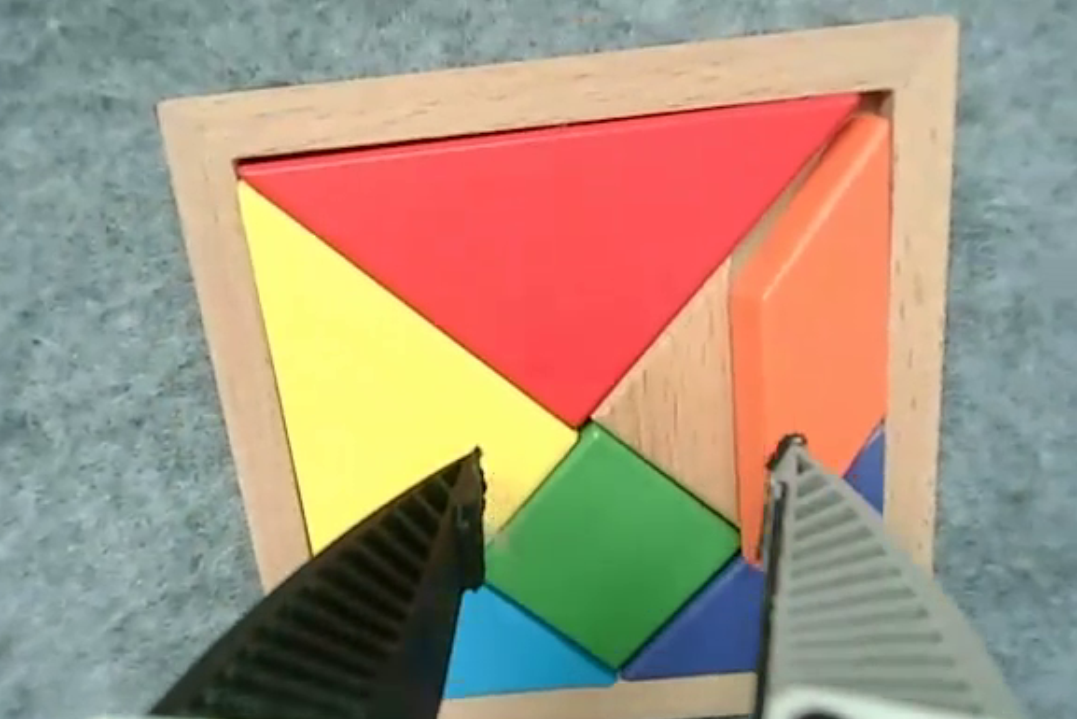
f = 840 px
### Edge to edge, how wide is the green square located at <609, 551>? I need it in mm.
approx. 35 mm

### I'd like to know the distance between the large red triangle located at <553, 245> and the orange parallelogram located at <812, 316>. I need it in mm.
approx. 43 mm

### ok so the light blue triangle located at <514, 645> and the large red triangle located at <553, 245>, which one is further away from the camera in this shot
the light blue triangle

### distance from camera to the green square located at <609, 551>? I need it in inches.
approx. 6 in

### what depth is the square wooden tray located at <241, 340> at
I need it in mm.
approx. 137 mm

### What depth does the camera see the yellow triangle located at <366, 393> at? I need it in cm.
approx. 14 cm

